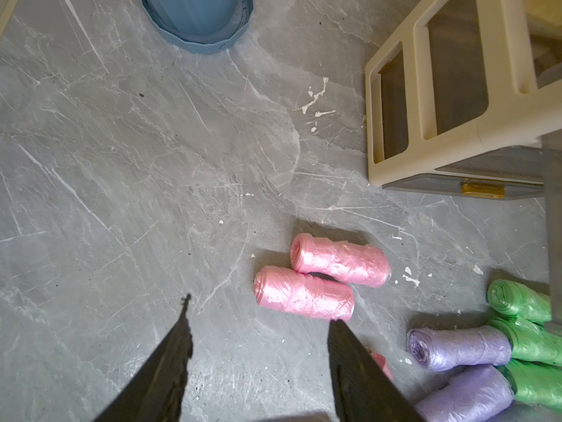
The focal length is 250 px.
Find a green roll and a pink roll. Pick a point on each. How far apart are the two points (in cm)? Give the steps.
Green roll: pixel (512, 298), depth ≈ 28.9 cm
Pink roll: pixel (292, 292), depth ≈ 24.5 cm
Offset in the image plane ≈ 26.4 cm
Depth offset = 28.9 - 24.5 = 4.4 cm
Distance = sqrt(offset in the image plane^2 + depth offset^2) = sqrt(26.4^2 + 4.4^2) = 26.8 cm
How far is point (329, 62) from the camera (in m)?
0.33
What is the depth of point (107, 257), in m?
0.25
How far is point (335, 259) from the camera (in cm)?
25.7
